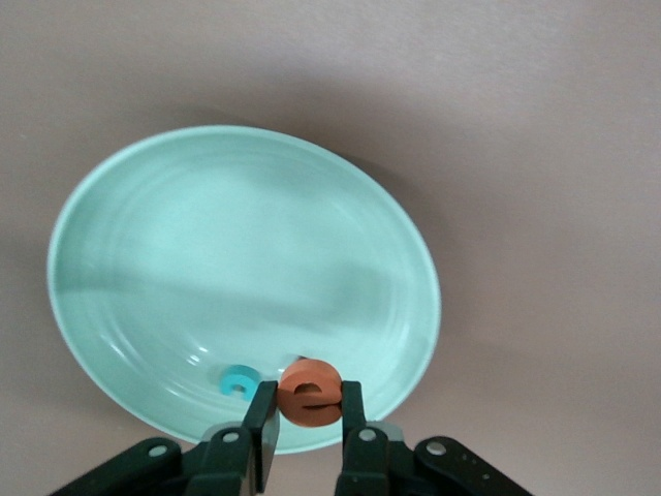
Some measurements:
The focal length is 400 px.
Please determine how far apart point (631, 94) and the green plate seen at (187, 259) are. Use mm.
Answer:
231 millimeters.
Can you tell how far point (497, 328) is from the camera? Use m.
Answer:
0.238 meters.
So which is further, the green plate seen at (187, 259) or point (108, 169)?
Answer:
The green plate seen at (187, 259).
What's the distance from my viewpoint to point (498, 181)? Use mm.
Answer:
199 millimeters.
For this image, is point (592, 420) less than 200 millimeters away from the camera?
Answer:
No.
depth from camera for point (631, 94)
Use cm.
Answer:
18.1 centimeters.
